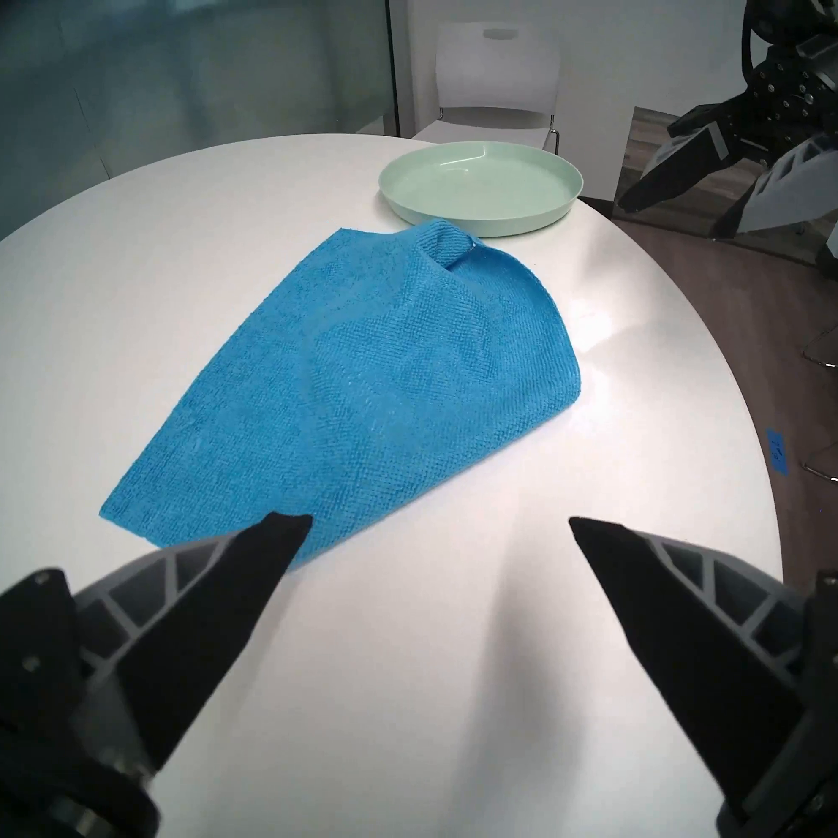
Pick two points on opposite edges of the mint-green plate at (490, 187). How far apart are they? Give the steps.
Real size ≈ 18.1 cm
Edges: (380, 189), (580, 189)
Size in the image = 580 - 380 = 200 px
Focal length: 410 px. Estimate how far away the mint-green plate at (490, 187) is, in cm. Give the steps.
Depth = focal length * real size / size in the image = 410 * 18.1 / 200 = 37.1 cm
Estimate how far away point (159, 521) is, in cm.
18.0
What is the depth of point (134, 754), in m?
0.047
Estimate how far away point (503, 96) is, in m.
1.384
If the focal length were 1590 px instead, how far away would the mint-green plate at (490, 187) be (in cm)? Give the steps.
Depth = focal length * real size / size in the image = 1590 * 18.1 / 200 = 143.9 cm
